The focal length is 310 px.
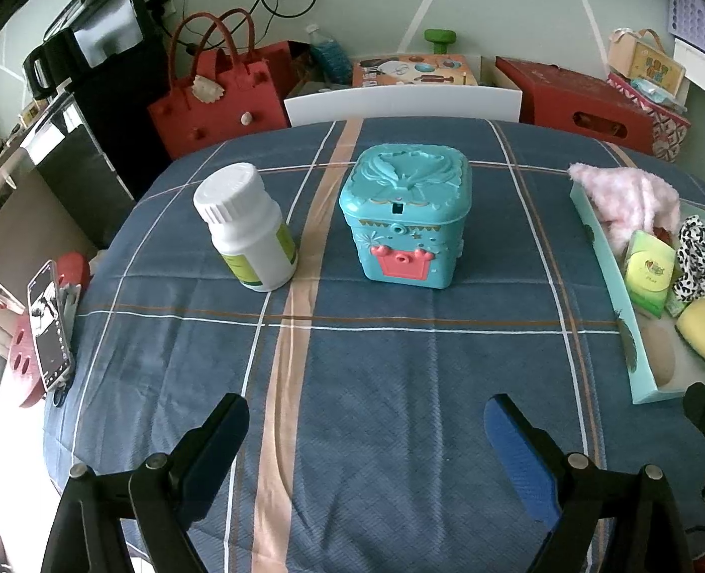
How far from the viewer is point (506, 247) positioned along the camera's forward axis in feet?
0.784

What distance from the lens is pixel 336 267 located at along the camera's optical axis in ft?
0.840

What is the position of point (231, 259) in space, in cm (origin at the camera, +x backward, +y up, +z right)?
(-22.0, 2.2, -9.1)

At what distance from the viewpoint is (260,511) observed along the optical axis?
15.1 centimetres

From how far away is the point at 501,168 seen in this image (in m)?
0.306

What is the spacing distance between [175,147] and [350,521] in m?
0.699

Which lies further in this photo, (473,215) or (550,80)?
(550,80)

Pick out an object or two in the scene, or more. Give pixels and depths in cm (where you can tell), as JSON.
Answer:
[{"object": "white pill bottle", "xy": [245, 228], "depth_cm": 20.2}, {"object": "teal box", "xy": [406, 218], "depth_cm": 17.1}, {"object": "phone", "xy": [49, 333]}, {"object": "tray", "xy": [605, 263], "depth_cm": 19.7}]

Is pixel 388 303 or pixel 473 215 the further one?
pixel 473 215

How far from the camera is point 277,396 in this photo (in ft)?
0.649

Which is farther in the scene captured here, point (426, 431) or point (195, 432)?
point (426, 431)

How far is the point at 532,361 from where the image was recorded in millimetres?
179

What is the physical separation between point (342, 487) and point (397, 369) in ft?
0.275

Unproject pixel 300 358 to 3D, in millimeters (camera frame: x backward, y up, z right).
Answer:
(-213, -50, -37)

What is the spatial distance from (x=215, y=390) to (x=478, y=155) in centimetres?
36.7

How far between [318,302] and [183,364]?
12.7cm

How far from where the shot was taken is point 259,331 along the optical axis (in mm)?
232

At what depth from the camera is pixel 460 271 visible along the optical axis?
0.233 m
